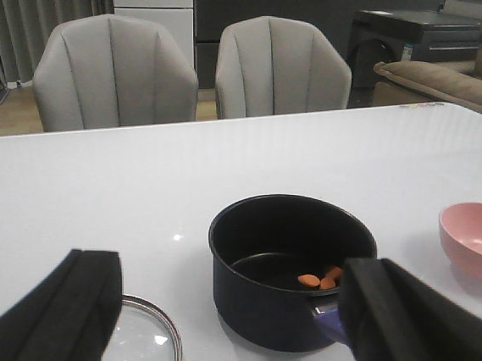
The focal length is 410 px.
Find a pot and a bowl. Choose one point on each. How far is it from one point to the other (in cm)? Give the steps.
Pot: pixel (268, 239), depth ≈ 51.7 cm
Bowl: pixel (470, 224), depth ≈ 54.6 cm
Gap in the image plane ≈ 26.5 cm
Depth gap = 54.6 - 51.7 = 2.9 cm
Straight-line distance = √(gap in the image plane² + depth gap²) = √(26.5² + 2.9²) = 26.7 cm
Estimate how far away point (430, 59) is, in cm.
197.7
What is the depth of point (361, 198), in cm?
67.4
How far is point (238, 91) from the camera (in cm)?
135.7
